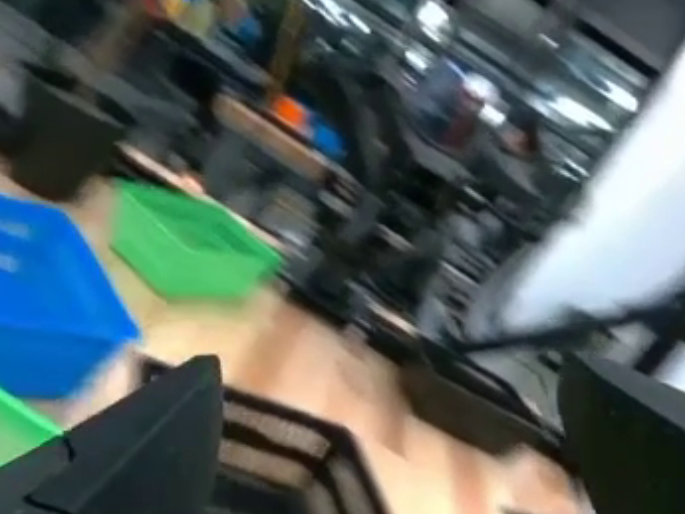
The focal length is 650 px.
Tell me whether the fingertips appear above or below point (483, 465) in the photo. above
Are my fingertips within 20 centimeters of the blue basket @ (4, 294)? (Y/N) N
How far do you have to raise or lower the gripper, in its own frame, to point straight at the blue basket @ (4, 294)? down: 10.9 centimeters
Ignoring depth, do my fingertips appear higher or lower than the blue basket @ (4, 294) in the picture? lower
